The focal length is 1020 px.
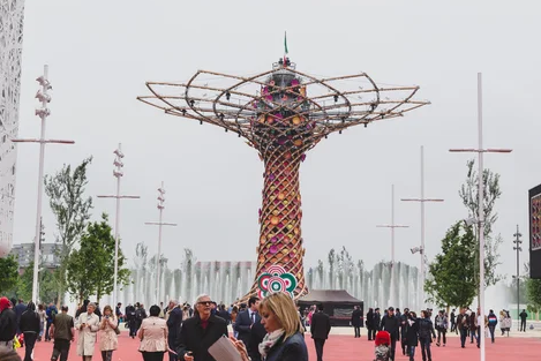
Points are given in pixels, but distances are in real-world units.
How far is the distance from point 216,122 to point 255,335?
30991 mm

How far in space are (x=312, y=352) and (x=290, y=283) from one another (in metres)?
14.6

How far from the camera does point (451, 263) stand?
5513cm

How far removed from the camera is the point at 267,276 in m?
17.6

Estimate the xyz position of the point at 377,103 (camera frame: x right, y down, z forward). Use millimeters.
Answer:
(4551, -3280, 43189)

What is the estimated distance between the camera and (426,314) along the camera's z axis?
26.5 m

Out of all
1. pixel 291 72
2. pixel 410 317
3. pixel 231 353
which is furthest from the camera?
pixel 291 72

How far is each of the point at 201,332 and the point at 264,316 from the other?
4030 millimetres

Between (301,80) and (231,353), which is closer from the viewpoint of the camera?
(231,353)

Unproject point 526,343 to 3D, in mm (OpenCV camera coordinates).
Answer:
(10423, 6621, 41543)

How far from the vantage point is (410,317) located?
2660 centimetres

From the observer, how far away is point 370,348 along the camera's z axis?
3416cm

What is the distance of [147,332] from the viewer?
15.7 meters

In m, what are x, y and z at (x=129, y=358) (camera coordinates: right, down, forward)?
(-3.66, 4.62, 26.34)

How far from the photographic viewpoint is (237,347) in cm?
604

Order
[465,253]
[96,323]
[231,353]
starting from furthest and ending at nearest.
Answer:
[465,253]
[96,323]
[231,353]

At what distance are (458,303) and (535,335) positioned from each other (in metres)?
4.61

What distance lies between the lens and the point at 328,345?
3614 centimetres

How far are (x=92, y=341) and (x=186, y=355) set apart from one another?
11.3 metres

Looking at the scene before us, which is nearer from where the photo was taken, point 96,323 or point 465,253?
point 96,323

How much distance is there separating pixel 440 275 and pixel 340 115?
15139mm

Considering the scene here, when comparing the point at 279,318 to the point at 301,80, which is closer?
the point at 279,318

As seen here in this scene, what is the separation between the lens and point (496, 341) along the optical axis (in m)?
42.1
